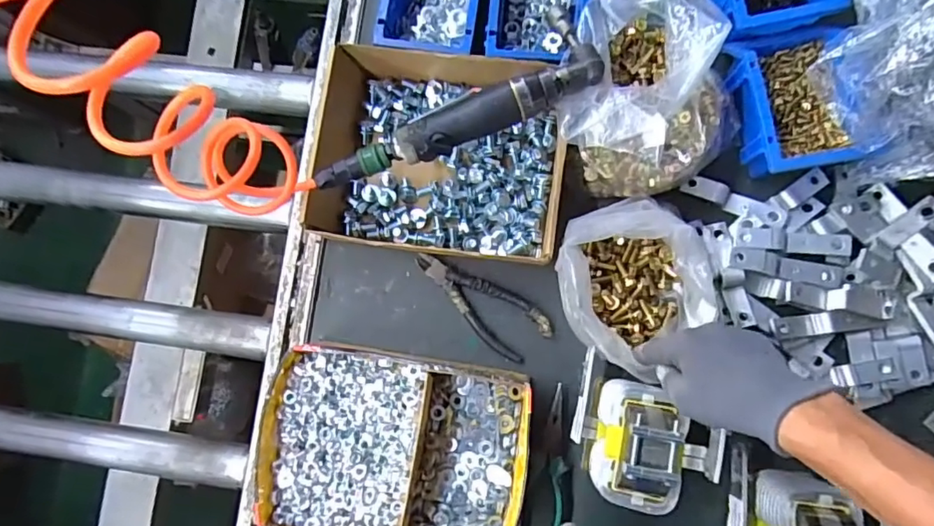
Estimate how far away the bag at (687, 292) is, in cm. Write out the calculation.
Edges: (643, 198), (643, 382)
Real size ≈ 17.7 cm
Size in the image = 382 − 198 = 184 px
Focal length ≈ 550 px
Depth = focal length × real size ÷ size in the image = 550 × 17.7 ÷ 184 = 52.9 cm
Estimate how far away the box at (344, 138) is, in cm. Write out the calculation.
Edges: (303, 147), (563, 173)
Real size ≈ 27.2 cm
Size in the image = √((563 − 303)² + (173 − 147)²) = 261 px
Depth = focal length × real size ÷ size in the image = 550 × 27.2 ÷ 261 = 57.3 cm
